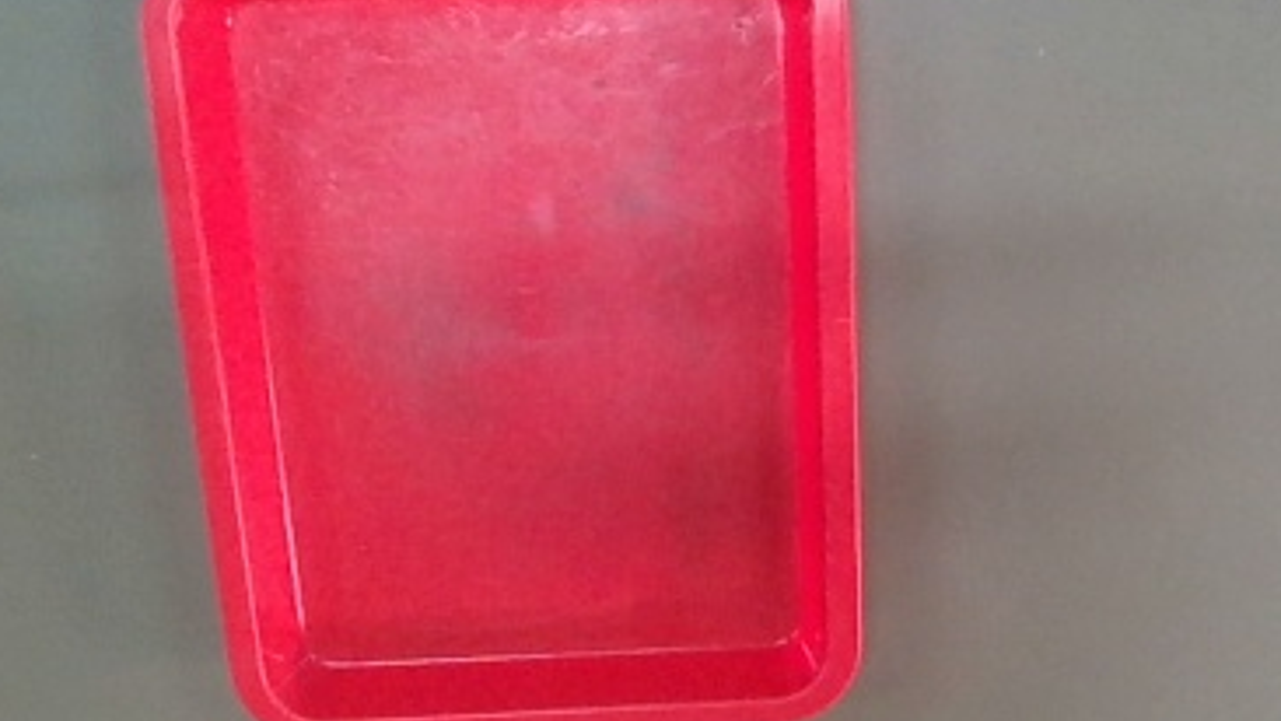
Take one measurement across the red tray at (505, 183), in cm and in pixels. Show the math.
Actual size: about 26.1 cm
Edges: (187, 343), (852, 318)
Apparent size = sqrt((852 - 187)^2 + (343 - 318)^2) = 665 px
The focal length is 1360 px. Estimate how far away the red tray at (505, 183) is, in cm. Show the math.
Distance from the camera = focal length * actual size / apparent size = 1360 * 26.1 / 665 = 53.4 cm
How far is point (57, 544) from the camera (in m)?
0.58
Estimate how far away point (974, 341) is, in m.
0.57
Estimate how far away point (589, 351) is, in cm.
56.4
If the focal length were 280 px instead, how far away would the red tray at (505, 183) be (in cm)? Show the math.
Distance from the camera = focal length * actual size / apparent size = 280 * 26.1 / 665 = 11.0 cm
